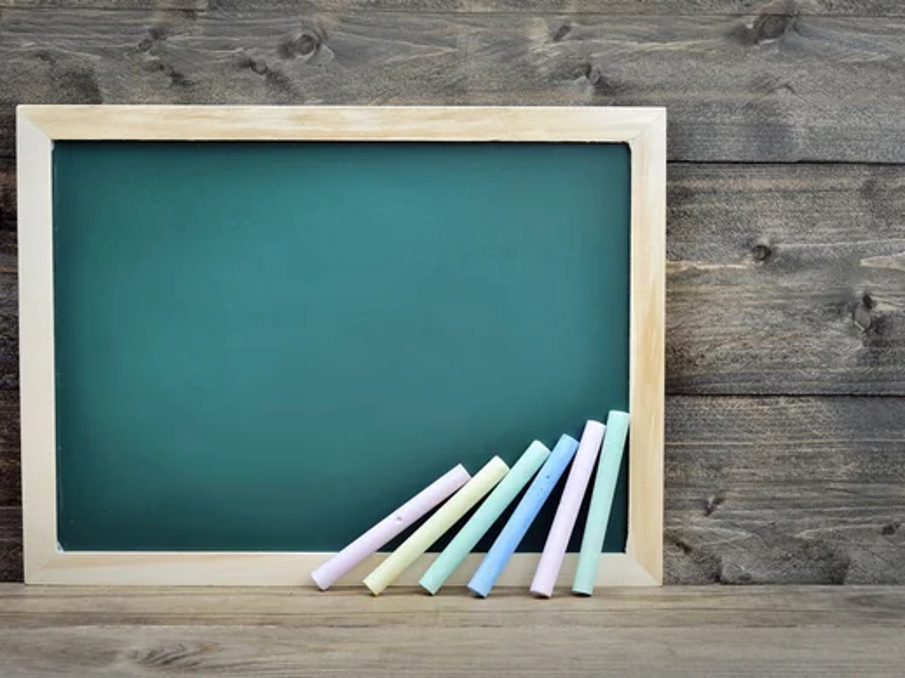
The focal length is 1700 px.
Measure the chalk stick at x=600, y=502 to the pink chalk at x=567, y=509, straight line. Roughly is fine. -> 15 mm
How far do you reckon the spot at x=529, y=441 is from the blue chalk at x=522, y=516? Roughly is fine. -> 35 mm
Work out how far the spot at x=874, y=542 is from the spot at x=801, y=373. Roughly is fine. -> 83 mm
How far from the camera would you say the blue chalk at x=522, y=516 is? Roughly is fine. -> 730 mm
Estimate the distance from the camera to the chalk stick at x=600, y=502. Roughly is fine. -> 734 mm
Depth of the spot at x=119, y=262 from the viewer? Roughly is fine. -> 741 mm
